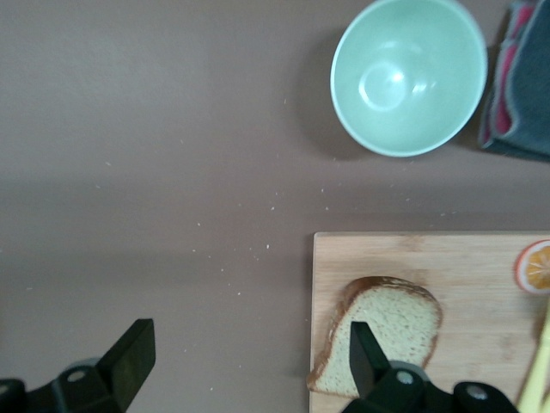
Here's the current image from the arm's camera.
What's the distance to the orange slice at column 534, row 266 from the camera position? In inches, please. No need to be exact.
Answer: Roughly 13 inches.
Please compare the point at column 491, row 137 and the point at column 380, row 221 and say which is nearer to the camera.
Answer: The point at column 491, row 137 is nearer the lens.
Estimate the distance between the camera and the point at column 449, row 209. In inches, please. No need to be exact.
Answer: The camera is 13 inches from the point at column 449, row 209.
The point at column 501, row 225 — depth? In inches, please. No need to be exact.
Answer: It's roughly 13 inches from the lens.
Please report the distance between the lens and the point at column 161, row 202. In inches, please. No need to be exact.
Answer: The point at column 161, row 202 sits about 13 inches away.
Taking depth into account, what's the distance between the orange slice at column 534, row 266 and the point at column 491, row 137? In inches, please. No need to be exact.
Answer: Just about 6 inches.
